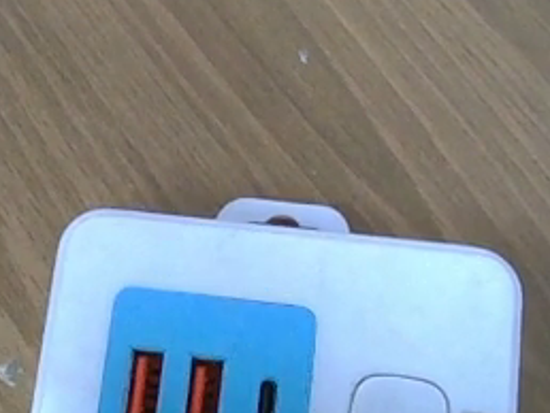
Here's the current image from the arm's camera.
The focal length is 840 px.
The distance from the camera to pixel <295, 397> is 5.3 inches.
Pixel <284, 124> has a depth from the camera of 7.2 inches.
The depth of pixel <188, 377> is 5.3 inches.
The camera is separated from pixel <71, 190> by 6.9 inches.
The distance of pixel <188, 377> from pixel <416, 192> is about 2.7 inches.
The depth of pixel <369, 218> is 7.0 inches.
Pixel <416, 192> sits 7.1 inches from the camera.
